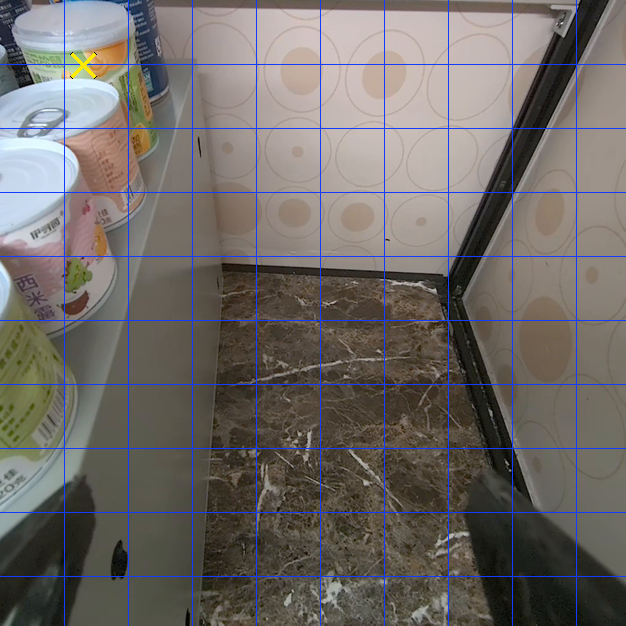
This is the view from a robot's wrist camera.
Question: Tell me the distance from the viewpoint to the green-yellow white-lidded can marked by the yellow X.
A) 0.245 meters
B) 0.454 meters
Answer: A

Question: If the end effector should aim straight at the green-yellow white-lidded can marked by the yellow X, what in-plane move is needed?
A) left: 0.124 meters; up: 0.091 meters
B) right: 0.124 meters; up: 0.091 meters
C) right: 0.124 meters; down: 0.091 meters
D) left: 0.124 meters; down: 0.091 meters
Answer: A

